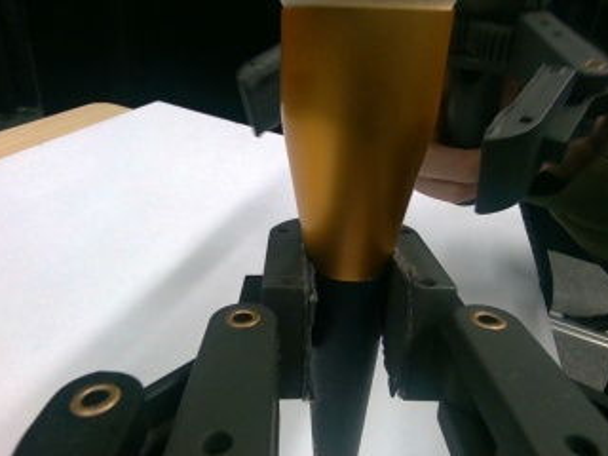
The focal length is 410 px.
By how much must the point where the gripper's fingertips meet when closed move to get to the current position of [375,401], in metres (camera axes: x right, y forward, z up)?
(0.032, 0.125, -0.093)

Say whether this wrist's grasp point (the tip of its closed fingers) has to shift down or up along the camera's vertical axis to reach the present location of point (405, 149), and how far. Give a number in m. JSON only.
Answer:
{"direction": "up", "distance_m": 0.021}

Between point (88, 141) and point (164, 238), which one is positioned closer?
point (164, 238)

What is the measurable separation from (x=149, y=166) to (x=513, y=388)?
0.422 m

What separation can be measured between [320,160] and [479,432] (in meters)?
0.050

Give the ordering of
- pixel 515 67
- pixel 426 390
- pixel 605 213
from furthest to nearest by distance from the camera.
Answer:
pixel 605 213 → pixel 515 67 → pixel 426 390

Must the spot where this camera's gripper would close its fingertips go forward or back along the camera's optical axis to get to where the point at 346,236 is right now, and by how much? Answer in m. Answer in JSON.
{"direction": "back", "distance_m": 0.035}

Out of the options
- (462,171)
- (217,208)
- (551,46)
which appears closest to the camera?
(551,46)

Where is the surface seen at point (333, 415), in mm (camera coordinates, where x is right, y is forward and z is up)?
(7, 99, -45)

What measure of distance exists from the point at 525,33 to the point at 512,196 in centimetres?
7.0

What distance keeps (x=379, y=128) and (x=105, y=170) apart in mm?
401

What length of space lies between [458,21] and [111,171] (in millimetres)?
351

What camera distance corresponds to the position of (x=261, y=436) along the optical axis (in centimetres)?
4.7

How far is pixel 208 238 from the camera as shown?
13.36 inches

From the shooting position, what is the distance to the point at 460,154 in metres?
0.191

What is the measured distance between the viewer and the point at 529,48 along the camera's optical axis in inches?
5.41

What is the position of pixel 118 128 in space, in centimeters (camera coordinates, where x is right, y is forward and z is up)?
(-22.0, 48.9, 11.9)

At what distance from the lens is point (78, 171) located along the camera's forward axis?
395 mm

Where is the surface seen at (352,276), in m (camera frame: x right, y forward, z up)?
(0.010, 0.084, -0.010)

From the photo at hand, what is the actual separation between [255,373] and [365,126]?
40 millimetres

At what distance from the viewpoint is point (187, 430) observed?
0.048m

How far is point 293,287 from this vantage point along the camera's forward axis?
75 mm

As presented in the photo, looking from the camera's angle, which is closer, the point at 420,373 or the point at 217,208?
the point at 420,373

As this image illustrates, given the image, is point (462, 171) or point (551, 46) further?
point (462, 171)

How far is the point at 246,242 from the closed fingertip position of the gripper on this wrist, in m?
0.238

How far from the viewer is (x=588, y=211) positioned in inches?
9.90

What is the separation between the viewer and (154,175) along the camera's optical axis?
1.347ft
